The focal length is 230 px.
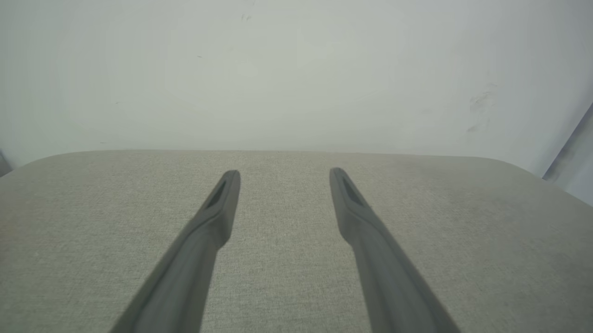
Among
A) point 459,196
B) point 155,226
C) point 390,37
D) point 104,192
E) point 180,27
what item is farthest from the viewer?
point 390,37

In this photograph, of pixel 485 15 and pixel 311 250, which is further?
pixel 485 15

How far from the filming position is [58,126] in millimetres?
547

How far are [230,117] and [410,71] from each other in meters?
0.51

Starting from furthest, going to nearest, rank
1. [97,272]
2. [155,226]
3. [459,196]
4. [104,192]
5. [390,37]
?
[390,37]
[459,196]
[104,192]
[155,226]
[97,272]

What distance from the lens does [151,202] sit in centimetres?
29.1

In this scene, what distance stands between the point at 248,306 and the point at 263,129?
49.3cm

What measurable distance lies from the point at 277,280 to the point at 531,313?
255 mm

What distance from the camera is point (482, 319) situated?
0.656 feet

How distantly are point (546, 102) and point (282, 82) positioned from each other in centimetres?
94.6

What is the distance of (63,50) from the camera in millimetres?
475

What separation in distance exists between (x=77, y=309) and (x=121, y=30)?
1.797ft

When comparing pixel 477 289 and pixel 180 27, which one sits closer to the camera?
pixel 477 289

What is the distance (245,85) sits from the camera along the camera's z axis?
0.57m

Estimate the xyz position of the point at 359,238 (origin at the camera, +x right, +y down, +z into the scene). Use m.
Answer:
(0.020, 0.025, 0.071)

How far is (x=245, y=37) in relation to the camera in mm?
526

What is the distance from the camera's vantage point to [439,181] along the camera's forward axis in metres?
0.41

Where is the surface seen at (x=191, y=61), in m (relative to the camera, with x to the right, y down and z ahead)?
(-0.247, -0.231, 0.530)

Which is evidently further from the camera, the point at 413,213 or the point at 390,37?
the point at 390,37

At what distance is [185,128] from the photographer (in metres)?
0.60

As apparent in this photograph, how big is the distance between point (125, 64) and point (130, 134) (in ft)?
0.58

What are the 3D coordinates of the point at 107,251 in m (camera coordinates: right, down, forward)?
(-0.191, 0.094, 0.221)

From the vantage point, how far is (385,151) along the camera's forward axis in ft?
2.41
